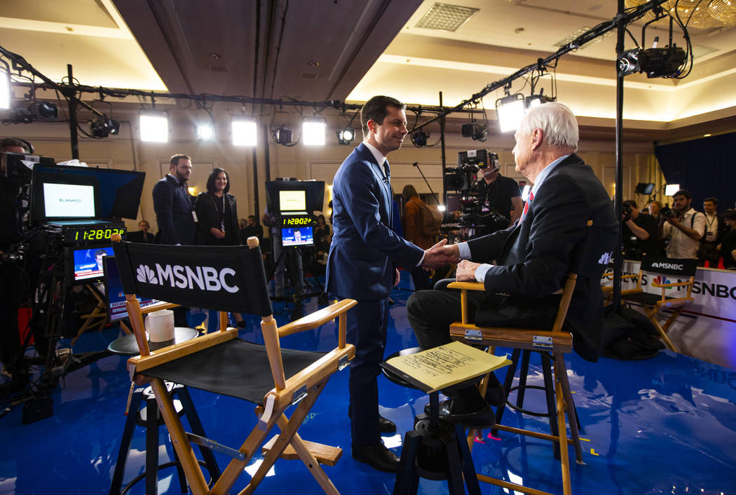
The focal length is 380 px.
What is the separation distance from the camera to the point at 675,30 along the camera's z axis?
7.30 m

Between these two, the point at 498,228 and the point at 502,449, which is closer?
the point at 502,449

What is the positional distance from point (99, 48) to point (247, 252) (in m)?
8.41

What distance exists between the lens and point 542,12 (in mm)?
6227

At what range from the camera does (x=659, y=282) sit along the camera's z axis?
3.54 m

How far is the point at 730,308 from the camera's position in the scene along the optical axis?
9.96 ft

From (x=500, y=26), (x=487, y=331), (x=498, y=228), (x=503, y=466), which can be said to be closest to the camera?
(x=487, y=331)

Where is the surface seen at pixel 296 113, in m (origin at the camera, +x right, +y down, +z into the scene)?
(-1.68, -3.13, 8.88)

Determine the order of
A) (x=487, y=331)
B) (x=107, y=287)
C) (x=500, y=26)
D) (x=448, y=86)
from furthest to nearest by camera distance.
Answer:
(x=448, y=86)
(x=500, y=26)
(x=107, y=287)
(x=487, y=331)

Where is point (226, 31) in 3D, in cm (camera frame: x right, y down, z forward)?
(-175, -266, 468)

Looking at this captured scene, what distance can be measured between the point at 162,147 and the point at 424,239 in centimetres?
689

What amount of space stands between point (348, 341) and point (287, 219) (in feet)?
9.62

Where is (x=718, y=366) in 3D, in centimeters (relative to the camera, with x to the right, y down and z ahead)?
(251, 85, 271)

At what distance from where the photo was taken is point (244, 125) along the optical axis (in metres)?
6.76

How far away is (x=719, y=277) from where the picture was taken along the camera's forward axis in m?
3.12

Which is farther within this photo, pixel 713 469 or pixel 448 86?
pixel 448 86

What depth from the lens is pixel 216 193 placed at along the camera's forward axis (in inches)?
157

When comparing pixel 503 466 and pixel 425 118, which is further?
pixel 425 118

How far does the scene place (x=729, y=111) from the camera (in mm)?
9484

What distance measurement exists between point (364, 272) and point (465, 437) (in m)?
0.83

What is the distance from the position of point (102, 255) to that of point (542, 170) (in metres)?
2.93

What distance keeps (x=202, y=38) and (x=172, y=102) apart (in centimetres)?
385

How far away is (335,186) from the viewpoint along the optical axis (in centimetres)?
179
